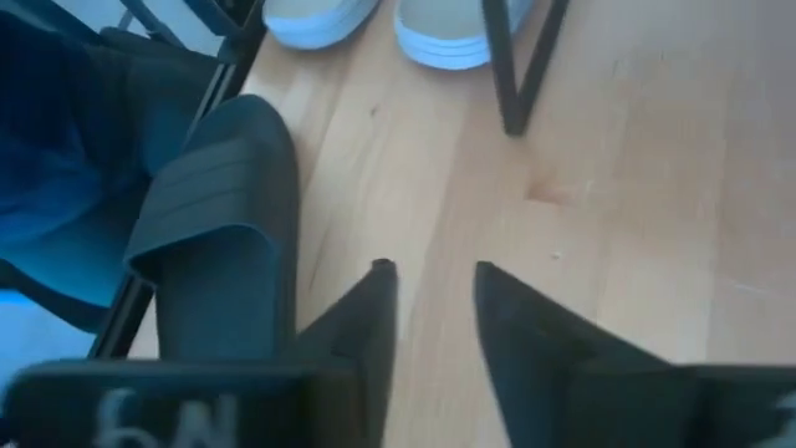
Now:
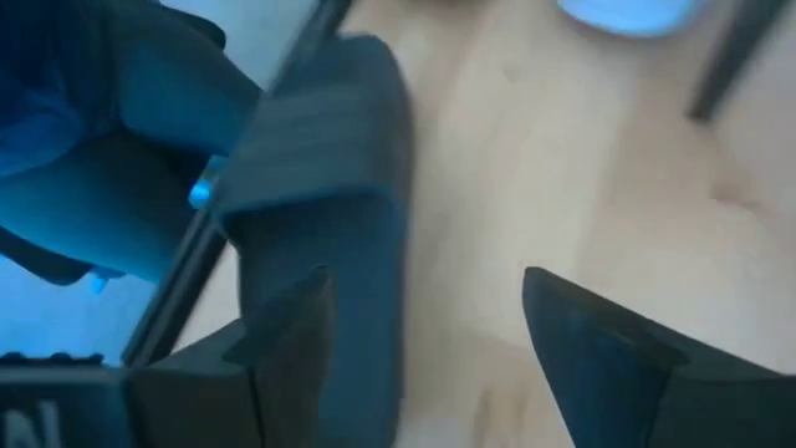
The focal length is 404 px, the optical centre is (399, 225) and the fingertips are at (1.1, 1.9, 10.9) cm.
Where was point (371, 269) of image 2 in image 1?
[254, 288]
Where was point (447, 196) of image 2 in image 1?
[327, 218]
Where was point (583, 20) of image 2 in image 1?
[425, 63]
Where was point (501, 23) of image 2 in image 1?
[365, 68]
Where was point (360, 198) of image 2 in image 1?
[246, 233]
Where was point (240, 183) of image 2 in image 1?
[139, 232]
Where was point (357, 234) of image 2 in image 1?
[242, 261]
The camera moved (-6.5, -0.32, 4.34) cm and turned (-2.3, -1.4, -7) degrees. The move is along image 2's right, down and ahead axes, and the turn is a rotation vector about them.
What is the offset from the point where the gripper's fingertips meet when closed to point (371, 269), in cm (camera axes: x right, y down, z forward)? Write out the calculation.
Same point in image 1: (254, 288)
Lens distortion: small
Corrected for the turn = (254, 288) rotated by (2.3, 1.4, 7) degrees = (260, 254)
Disparity in x = 260 - 371 = -111 px
Pixels from centre = 260 - 399 = -139 px
Depth = (focal length * move right - pixels from centre * move ahead) / disparity = (404 * (-6.5) - (-139) * 4.34) / (-111) = (-2626 - (-603.26)) / (-111) = -2022.74 / (-111) = 18.2 cm
Right of the camera = (x - centre x) * depth / focal length = (371 - 399) * 18.2 / 404 = -1.3 cm
Down from the camera = (y - centre y) * depth / focal length = (269 - 225) * 18.2 / 404 = 2.0 cm
Offset = (right, down, depth) - fingertips = (-1.3, 2.0, 18.2) - (1.1, 1.9, 10.9) = (-2.4, 0.1, 7.3) cm
Between the fingers? no
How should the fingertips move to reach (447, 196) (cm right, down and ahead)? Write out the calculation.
Same point in image 1: (327, 218)
Lens distortion: small
Corrected for the turn = (327, 218) rotated by (2.3, 1.4, 7) degrees = (339, 194)
Disparity in x = 339 - 447 = -108 px
Pixels from centre = 339 - 399 = -60 px
Depth = (focal length * move right - pixels from centre * move ahead) / disparity = (404 * (-6.5) - (-60) * 4.34) / (-108) = (-2626 - (-260.4)) / (-108) = -2365.6 / (-108) = 21.9 cm
Right of the camera = (x - centre x) * depth / focal length = (447 - 399) * 21.9 / 404 = 2.6 cm
Down from the camera = (y - centre y) * depth / focal length = (196 - 225) * 21.9 / 404 = -1.6 cm
Offset = (right, down, depth) - fingertips = (2.6, -1.6, 21.9) - (1.1, 1.9, 10.9) = (1.5, -3.5, 11.0) cm
Between the fingers? no
